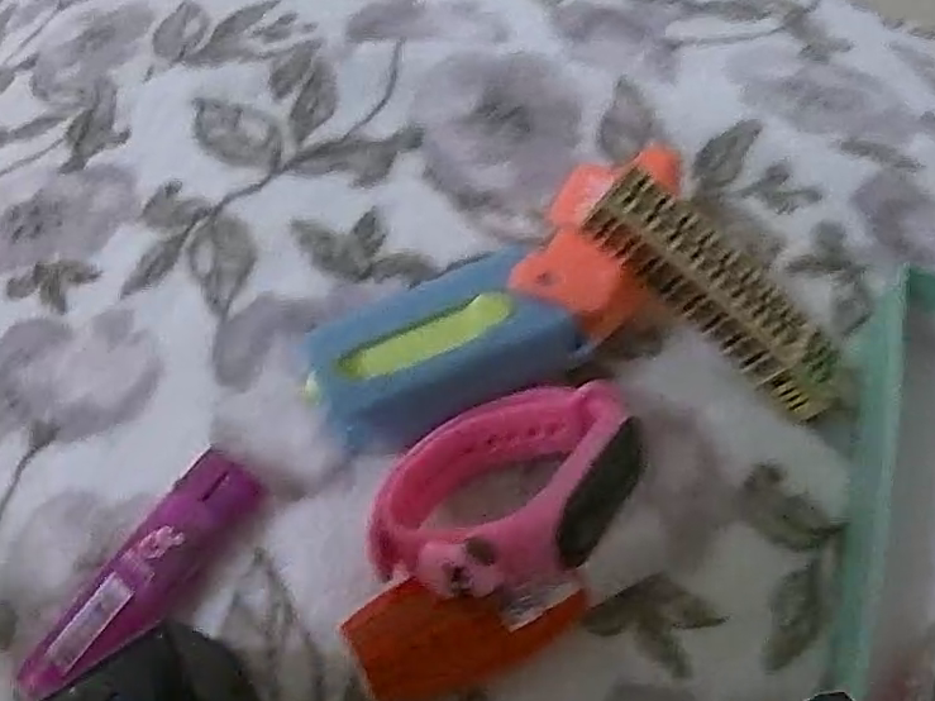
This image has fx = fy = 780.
If the arm picks up the purple lighter near (175, 543) and sets it down on the small watch near (554, 532), is its sideways motion in the image leftward?
Answer: No
Tapping the purple lighter near (175, 543) on its left side as the camera sees it: will that move the purple lighter near (175, 543) away from the small watch near (554, 532)?
Answer: No
If the hand sits mid-frame, which side of it, right or left, has less room to spare because of the teal-rimmed box near (920, 291)?
Answer: Right
Is the horizontal gap from the floral cloth near (48, 182) to the right edge bigger than half the image width?
Answer: Yes
If one sentence says the floral cloth near (48, 182) is not left of centre and another says the floral cloth near (48, 182) is not right of centre, which sentence is correct, the second or the first?
Answer: The second
